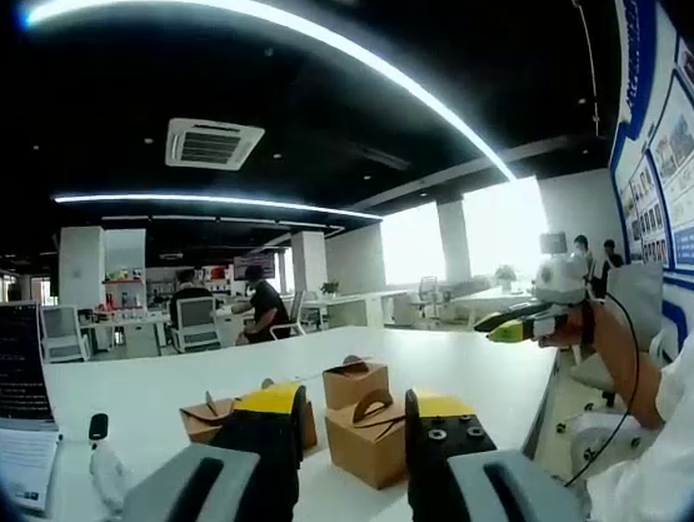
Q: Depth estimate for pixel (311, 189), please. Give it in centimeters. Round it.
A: 443 centimetres
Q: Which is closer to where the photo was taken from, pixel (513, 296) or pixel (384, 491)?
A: pixel (384, 491)
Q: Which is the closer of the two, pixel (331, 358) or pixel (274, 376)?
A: pixel (274, 376)
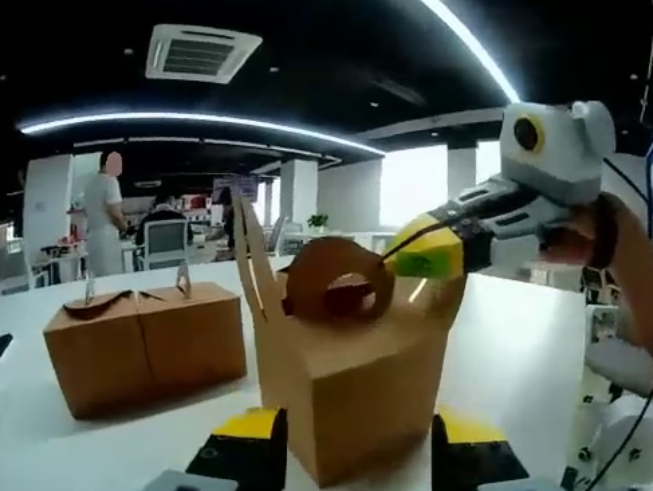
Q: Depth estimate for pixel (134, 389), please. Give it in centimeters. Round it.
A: 18 centimetres
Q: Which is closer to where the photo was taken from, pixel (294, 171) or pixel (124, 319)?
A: pixel (124, 319)
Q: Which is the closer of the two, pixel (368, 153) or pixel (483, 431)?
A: pixel (483, 431)
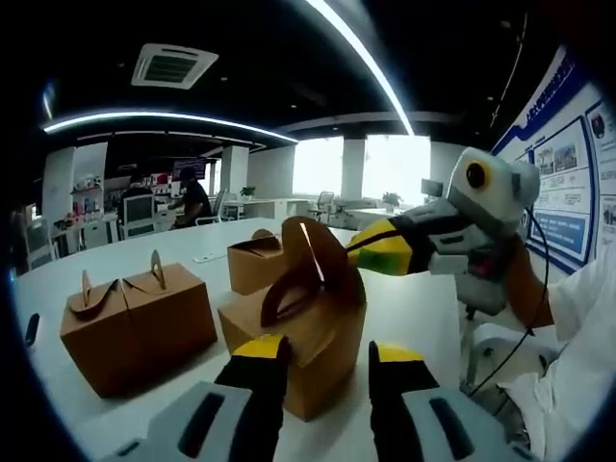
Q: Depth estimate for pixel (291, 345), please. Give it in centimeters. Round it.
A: 12 centimetres
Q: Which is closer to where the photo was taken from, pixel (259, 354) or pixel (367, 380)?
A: pixel (259, 354)
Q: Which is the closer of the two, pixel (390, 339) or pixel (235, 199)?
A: pixel (390, 339)
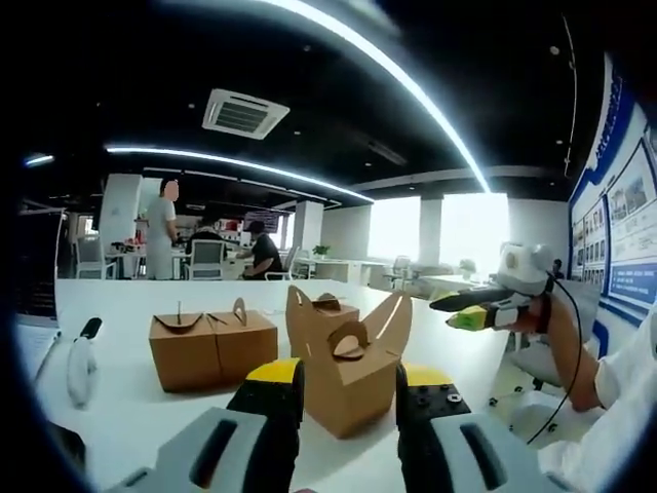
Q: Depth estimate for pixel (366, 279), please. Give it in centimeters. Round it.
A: 460 centimetres
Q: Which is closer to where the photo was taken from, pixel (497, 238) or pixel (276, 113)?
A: pixel (276, 113)
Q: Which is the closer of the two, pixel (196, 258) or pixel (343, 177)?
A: pixel (196, 258)
